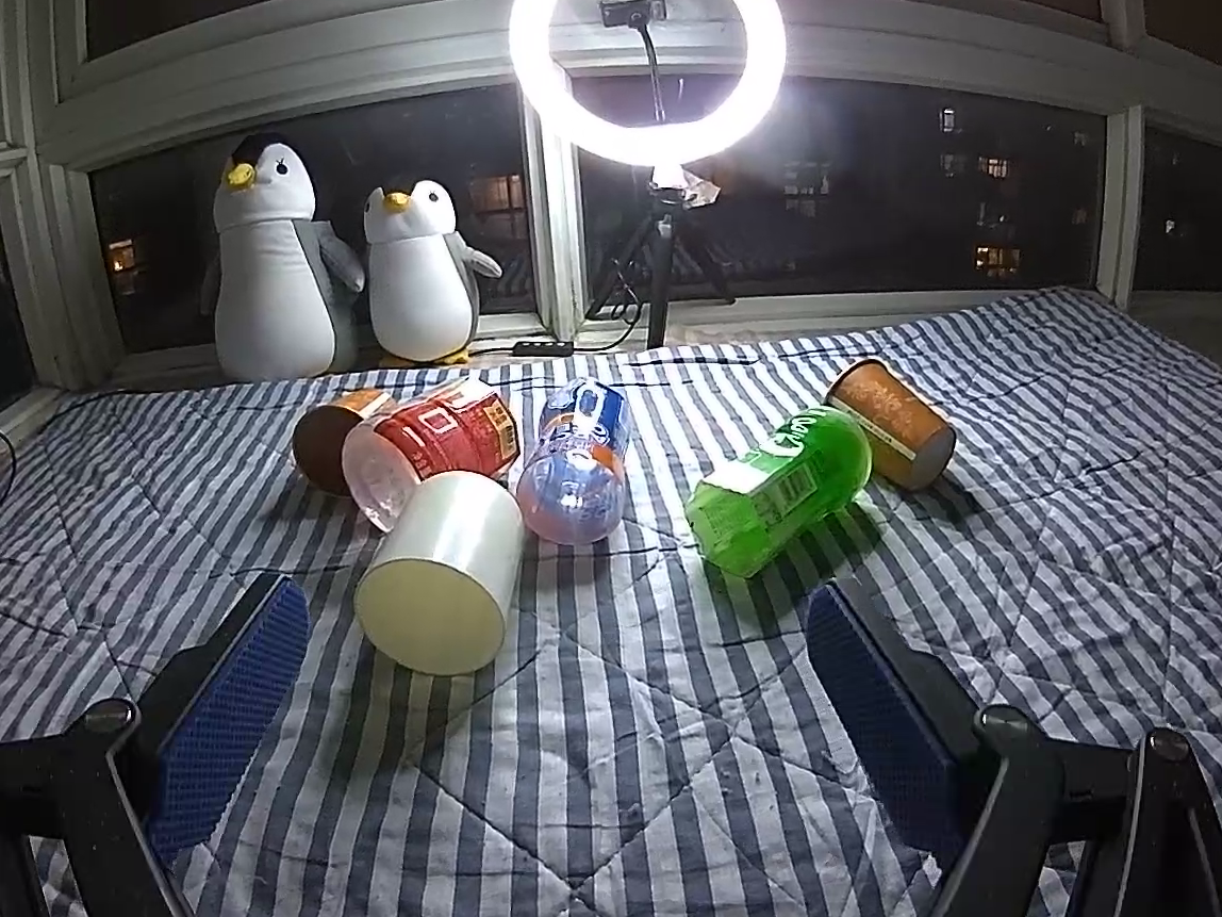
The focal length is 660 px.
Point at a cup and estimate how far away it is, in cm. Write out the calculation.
Pixel: (439, 578)
Edges: (380, 542), (513, 602)
Apparent size = sqrt((513 - 380)^2 + (602 - 542)^2) = 146 px
Physical size ≈ 7.0 cm
Distance = focal length * physical size / apparent size = 660 * 7.0 / 146 = 31.6 cm
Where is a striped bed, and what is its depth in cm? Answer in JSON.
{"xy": [657, 809], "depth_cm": 22.7}
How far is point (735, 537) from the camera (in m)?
0.345
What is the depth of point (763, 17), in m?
0.505
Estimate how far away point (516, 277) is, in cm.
82.2
